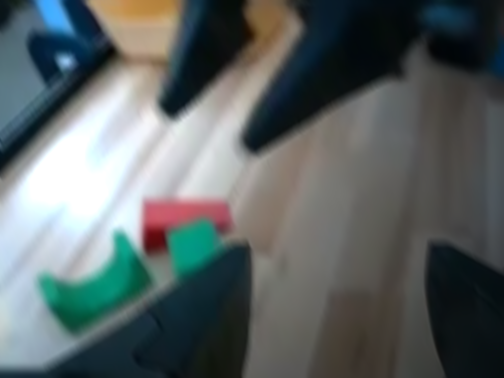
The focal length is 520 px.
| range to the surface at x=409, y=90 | 43.5 cm |
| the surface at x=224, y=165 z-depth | 41.7 cm |
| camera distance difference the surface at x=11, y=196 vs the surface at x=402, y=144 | 6.8 cm |
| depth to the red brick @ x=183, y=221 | 35.4 cm |
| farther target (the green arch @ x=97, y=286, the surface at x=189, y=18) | The green arch @ x=97, y=286 |
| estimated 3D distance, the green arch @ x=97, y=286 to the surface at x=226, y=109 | 20.8 cm |
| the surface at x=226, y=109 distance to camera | 47.7 cm |
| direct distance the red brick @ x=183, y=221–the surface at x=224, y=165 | 7.8 cm |
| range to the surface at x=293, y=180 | 38.4 cm |
